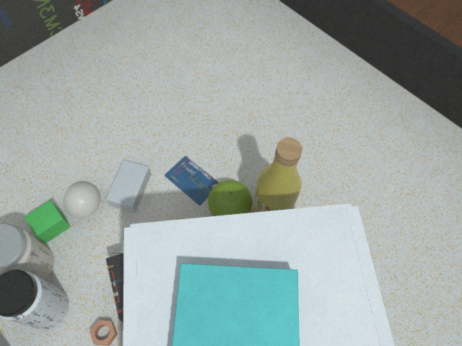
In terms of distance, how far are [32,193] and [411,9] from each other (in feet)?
6.472

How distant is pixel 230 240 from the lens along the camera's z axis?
16.10 inches

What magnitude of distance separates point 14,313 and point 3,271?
3.13 inches

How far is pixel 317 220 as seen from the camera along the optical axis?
16.54 inches

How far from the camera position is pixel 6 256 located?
543 mm

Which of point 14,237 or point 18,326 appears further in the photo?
point 18,326

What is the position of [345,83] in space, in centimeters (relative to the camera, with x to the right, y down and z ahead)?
(22.6, -17.7, 82.3)

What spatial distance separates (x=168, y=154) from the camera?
743 mm

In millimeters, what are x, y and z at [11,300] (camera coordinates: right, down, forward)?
(-264, 154, 500)

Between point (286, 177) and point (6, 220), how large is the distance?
1.547 ft

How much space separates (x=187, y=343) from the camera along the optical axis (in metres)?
0.341

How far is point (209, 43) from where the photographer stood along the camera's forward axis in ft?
2.833

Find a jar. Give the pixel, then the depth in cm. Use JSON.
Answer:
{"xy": [31, 300], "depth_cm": 50.6}

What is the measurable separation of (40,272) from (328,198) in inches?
18.41

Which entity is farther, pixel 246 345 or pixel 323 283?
pixel 323 283

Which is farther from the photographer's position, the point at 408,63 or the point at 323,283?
the point at 408,63

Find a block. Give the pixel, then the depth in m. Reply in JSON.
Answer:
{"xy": [47, 222], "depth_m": 0.641}

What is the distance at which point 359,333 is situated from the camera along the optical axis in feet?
1.222

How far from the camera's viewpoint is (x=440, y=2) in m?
2.048
